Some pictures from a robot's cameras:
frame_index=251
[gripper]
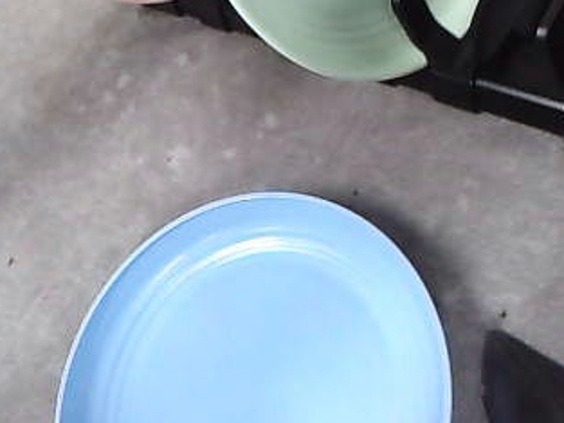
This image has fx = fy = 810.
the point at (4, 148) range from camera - 0.554 m
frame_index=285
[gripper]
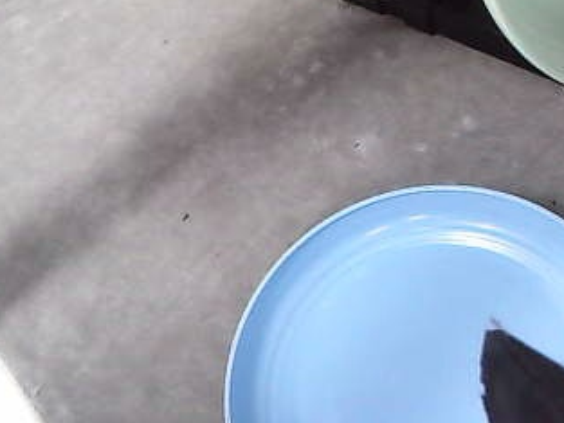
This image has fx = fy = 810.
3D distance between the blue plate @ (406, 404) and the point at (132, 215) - 0.242 m
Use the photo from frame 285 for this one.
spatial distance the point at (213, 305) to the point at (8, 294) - 0.172 m
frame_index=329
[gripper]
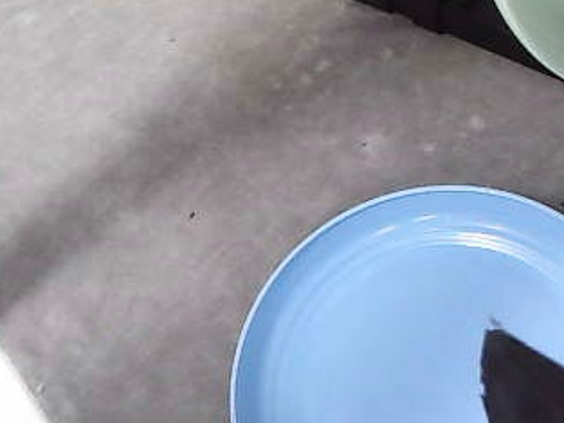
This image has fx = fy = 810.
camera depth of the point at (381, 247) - 0.447 m
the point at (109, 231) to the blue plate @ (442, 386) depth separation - 0.160 m
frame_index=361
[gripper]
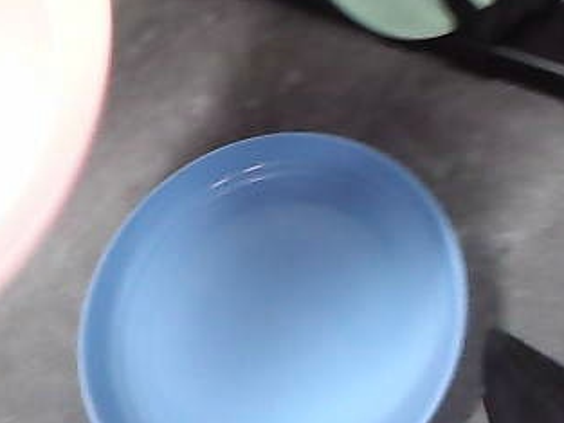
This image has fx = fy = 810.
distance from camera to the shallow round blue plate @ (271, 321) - 0.418 m
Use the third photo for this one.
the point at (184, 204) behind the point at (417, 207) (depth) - 0.105 m
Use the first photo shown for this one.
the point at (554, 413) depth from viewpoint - 0.102 m
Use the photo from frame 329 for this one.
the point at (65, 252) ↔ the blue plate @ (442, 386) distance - 0.287 m
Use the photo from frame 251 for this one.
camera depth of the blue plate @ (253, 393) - 0.392 m
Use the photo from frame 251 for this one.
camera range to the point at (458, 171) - 0.403 m
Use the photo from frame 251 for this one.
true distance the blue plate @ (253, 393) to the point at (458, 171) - 0.146 m
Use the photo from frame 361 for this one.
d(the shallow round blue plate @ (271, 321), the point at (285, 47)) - 0.188 m
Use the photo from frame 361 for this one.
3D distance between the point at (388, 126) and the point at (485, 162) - 0.059 m
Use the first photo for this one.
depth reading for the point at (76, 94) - 0.546 m
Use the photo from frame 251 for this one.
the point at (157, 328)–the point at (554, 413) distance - 0.339 m
